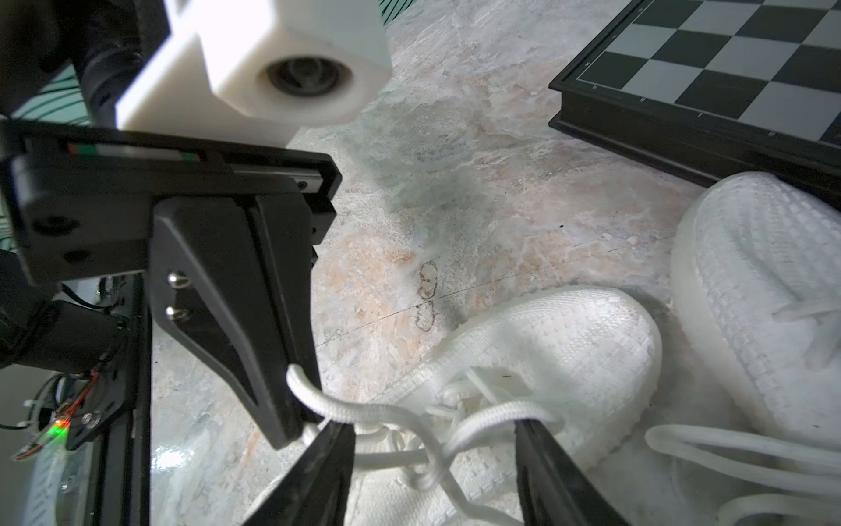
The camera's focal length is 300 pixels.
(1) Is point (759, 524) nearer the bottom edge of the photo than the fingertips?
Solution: Yes.
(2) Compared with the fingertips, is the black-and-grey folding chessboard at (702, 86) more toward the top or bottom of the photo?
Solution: Top.
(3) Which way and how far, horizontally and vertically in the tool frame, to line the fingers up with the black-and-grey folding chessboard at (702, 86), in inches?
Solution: Right by 7.1 in; up by 3.8 in.
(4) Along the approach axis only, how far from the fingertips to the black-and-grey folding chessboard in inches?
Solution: Roughly 6.3 in.
